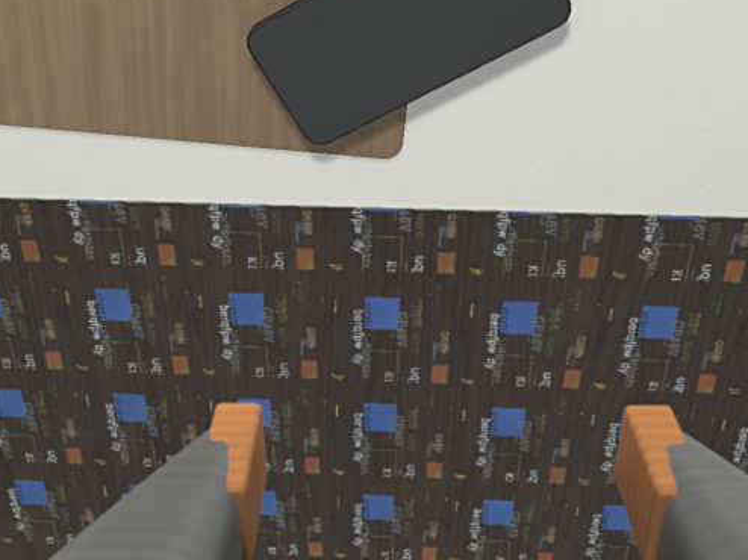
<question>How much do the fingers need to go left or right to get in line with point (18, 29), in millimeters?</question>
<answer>left by 193 millimeters</answer>
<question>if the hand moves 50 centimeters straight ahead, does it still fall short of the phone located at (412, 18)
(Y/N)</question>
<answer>N</answer>
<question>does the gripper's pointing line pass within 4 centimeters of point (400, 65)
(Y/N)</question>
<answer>Y</answer>
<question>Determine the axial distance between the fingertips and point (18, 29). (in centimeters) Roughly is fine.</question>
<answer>29 centimeters</answer>
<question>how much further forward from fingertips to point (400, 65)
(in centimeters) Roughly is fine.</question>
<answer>28 centimeters</answer>
